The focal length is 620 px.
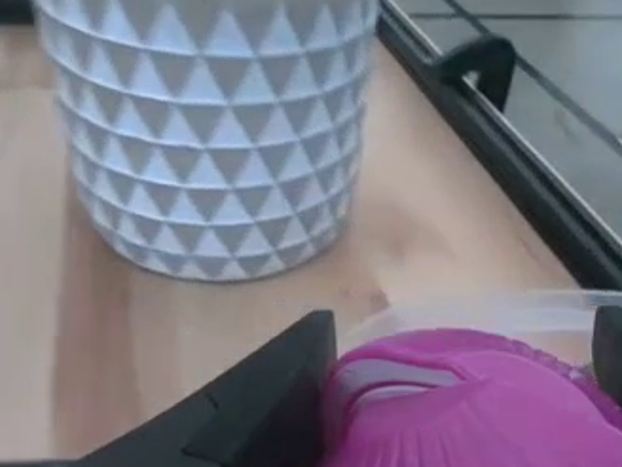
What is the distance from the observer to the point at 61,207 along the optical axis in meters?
0.31

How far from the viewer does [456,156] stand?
1.215 feet

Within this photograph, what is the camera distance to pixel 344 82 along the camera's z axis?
0.777ft

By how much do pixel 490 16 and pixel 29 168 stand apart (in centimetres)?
311.5

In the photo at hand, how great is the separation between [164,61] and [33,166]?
161 mm

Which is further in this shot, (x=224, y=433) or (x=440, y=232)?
(x=440, y=232)

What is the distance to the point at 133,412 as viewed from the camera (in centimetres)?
22.6

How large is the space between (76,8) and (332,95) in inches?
3.49

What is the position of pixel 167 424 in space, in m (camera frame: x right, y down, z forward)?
(-0.015, 0.020, 0.069)

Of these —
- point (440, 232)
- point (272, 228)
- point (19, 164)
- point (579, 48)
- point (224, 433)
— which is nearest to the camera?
point (224, 433)

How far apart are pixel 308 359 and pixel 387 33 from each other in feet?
1.48

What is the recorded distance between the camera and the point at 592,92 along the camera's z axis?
245.1cm

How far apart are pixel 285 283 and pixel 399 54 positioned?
0.876 feet

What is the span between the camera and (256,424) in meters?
0.07

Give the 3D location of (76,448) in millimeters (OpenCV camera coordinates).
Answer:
(-75, 70, 215)

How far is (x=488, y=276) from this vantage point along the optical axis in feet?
0.94

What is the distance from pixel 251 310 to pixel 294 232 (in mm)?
37

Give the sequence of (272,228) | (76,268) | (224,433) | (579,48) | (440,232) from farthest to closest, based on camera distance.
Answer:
(579,48) > (440,232) > (76,268) > (272,228) > (224,433)

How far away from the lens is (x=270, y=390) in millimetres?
76

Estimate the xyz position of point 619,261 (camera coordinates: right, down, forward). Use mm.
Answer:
(143, 13, 270)

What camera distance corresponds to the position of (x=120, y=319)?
0.26 m

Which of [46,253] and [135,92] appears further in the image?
[46,253]

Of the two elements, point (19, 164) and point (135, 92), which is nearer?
point (135, 92)
